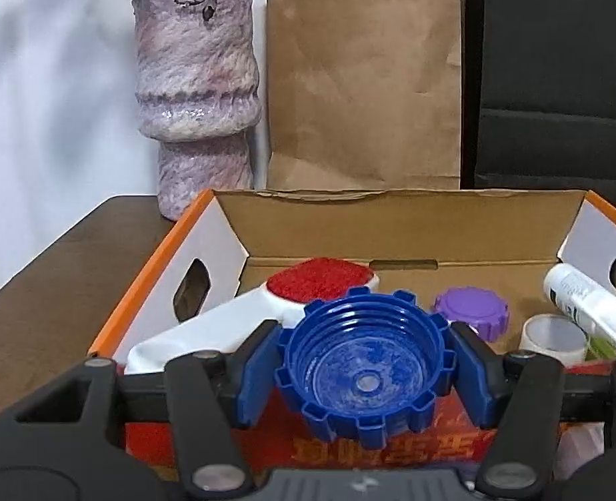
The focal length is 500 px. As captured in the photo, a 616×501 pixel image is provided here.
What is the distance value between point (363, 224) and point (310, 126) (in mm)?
152

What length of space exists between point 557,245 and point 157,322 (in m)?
0.337

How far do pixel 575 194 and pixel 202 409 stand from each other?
393 mm

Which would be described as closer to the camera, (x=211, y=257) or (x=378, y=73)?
(x=211, y=257)

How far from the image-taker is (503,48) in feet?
1.315

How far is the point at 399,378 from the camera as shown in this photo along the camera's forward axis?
143 mm

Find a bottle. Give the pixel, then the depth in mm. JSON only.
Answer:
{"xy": [590, 305], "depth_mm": 258}

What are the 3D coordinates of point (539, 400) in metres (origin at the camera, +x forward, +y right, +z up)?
(0.081, 0.041, -0.028)

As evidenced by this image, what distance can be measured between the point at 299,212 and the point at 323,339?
0.857 feet

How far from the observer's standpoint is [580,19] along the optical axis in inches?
14.82

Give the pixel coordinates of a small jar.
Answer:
[470,309]

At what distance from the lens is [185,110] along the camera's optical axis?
451mm

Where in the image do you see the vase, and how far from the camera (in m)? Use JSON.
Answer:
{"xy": [197, 99], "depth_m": 0.448}

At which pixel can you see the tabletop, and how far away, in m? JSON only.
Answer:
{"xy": [37, 292], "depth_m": 0.396}

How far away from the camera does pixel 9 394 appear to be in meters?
0.278

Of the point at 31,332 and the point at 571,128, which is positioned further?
the point at 571,128

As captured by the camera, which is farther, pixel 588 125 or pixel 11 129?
pixel 11 129

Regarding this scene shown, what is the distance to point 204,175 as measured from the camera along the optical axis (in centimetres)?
49.6

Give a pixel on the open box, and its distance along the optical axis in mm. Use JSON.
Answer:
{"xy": [403, 225], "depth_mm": 407}

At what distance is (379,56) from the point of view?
461 millimetres

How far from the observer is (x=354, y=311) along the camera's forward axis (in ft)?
0.517

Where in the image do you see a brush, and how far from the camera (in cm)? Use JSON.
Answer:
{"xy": [320, 282], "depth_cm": 29.7}

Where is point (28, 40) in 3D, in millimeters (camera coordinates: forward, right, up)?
(565, -396, 276)
